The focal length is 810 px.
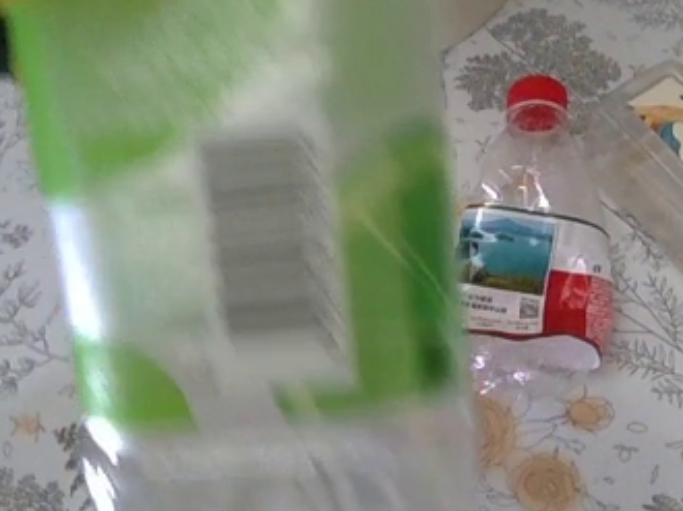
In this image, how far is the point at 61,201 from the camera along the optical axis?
0.338ft

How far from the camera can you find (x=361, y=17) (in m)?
0.094

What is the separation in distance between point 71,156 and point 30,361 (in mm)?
408

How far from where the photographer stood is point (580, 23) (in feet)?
1.627

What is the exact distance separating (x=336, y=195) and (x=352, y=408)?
0.027 m

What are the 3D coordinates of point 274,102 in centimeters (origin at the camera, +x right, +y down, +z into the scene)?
(-0.8, -1.8, 9.4)

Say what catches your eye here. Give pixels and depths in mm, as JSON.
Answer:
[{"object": "red cap", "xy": [537, 94], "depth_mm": 415}]

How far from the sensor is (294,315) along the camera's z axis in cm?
9.9

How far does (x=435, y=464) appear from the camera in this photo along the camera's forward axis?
0.107 metres

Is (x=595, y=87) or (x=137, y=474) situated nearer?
(x=137, y=474)

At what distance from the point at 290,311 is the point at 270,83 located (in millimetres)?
27

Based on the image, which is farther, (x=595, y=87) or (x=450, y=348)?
(x=595, y=87)

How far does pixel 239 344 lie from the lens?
0.101 meters

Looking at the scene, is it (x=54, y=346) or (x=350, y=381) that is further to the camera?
(x=54, y=346)

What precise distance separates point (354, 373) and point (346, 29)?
0.041 m

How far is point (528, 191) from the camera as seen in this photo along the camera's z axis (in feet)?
1.273

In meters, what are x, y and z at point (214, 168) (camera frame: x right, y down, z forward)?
(-0.015, -0.010, 0.096)

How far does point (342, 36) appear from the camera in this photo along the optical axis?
3.65 inches
